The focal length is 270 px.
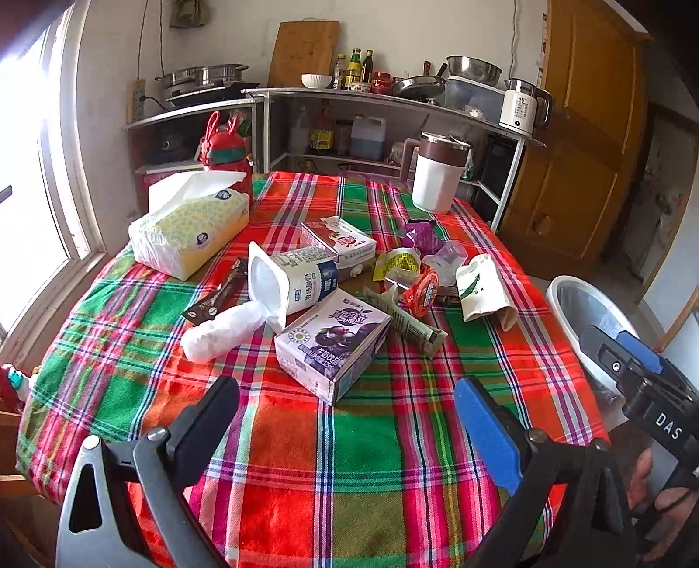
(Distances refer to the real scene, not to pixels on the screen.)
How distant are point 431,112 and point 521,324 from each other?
995 millimetres

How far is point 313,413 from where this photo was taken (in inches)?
6.75

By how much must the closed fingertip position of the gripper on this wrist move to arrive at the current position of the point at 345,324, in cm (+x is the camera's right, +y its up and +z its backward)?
(0.0, 1.7, -6.5)

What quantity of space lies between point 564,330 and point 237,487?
0.385 metres

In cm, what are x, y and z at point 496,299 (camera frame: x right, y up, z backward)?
(14.4, 0.1, -23.0)

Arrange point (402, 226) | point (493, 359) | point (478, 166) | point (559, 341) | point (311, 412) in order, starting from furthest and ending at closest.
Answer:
1. point (478, 166)
2. point (402, 226)
3. point (559, 341)
4. point (493, 359)
5. point (311, 412)

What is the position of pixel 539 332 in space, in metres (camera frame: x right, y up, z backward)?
(0.235, -0.038, -0.264)

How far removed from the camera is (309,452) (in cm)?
14.8

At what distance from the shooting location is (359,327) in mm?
195

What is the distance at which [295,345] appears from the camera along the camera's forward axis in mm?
174

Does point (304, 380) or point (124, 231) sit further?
point (124, 231)

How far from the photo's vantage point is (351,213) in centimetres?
45.4

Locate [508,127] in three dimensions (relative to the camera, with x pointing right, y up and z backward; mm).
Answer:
(637, 679, -748)

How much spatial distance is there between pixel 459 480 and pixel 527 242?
1.398 m

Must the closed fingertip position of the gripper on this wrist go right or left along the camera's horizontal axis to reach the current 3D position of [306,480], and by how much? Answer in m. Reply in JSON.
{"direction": "left", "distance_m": 0.023}

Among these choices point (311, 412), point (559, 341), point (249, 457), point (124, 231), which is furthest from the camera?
point (124, 231)

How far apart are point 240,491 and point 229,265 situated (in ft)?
0.801

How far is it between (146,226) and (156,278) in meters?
0.064

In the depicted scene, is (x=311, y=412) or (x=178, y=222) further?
(x=178, y=222)

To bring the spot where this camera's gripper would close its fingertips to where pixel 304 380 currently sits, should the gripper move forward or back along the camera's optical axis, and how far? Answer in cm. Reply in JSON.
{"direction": "forward", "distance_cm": 4.8}

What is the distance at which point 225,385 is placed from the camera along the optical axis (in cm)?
9.0

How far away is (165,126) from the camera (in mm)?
875

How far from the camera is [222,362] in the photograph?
193mm

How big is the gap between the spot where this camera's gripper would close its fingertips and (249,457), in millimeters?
86

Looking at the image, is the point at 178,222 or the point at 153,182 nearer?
the point at 178,222

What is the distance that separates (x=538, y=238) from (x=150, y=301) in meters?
1.537

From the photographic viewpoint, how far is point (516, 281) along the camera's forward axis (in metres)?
0.345
